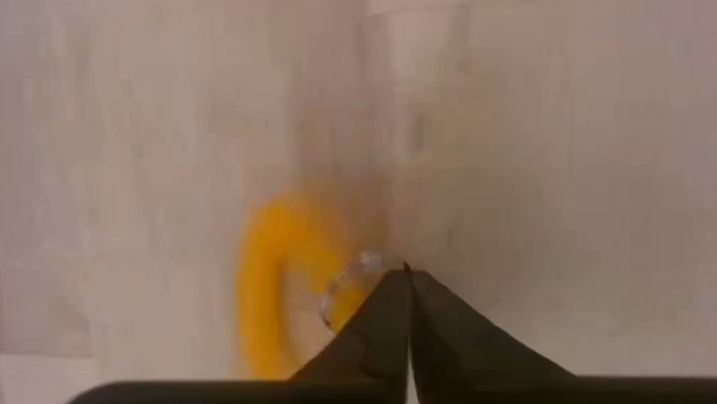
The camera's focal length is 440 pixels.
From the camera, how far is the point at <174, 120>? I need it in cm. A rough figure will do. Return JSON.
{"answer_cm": 11}
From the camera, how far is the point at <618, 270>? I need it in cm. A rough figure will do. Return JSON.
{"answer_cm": 10}
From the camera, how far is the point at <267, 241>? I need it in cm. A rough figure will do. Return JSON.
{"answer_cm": 12}
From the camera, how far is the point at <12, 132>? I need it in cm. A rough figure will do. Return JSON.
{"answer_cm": 12}
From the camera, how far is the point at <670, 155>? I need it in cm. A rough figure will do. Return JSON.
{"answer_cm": 9}
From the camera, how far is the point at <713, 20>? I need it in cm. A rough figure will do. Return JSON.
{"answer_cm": 9}
